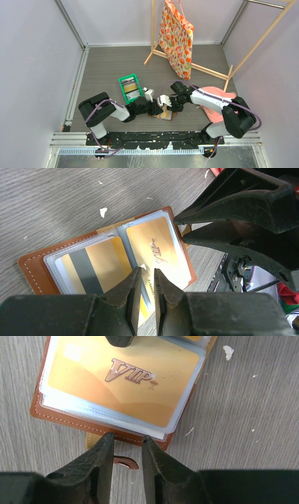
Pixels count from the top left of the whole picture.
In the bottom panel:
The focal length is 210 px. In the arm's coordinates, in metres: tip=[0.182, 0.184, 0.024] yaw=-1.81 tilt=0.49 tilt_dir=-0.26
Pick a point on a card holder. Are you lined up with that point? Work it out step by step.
Card holder: at (56, 416)
Spot straight below the gripper: (126, 438)
Gap right in the picture: about -0.049 m
Gap up in the picture: about 0.019 m
Picture right, in the arm's axes = (cos(yaw), sin(yaw)) = (cos(-1.81), sin(-1.81)) = (-0.237, -0.972)
Picture up, in the arm's axes = (-sin(yaw), cos(yaw)) = (0.972, -0.237)
Move = gap right * picture right + gap up * picture up = -0.049 * (-0.237, -0.972) + 0.019 * (0.972, -0.237) = (0.030, 0.043) m
New position = tip + move = (0.182, 0.184) + (0.030, 0.043) = (0.212, 0.227) m
Distance to move = sqrt(0.030^2 + 0.043^2) = 0.052 m
Lined up (within 0.02 m)? 0.052 >= 0.02, so no
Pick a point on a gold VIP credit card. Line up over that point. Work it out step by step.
Gold VIP credit card: at (122, 383)
Spot straight below the gripper: (126, 438)
Gap right in the picture: about -0.003 m
Gap up in the picture: about 0.042 m
Picture right, in the arm's axes = (cos(yaw), sin(yaw)) = (cos(-1.81), sin(-1.81)) = (-0.237, -0.972)
Picture up, in the arm's axes = (-sin(yaw), cos(yaw)) = (0.972, -0.237)
Move = gap right * picture right + gap up * picture up = -0.003 * (-0.237, -0.972) + 0.042 * (0.972, -0.237) = (0.042, -0.007) m
New position = tip + move = (0.182, 0.184) + (0.042, -0.007) = (0.224, 0.177) m
Distance to move = sqrt(0.042^2 + (-0.007)^2) = 0.043 m
Lined up before moving (within 0.02 m)? 0.043 >= 0.02, so no
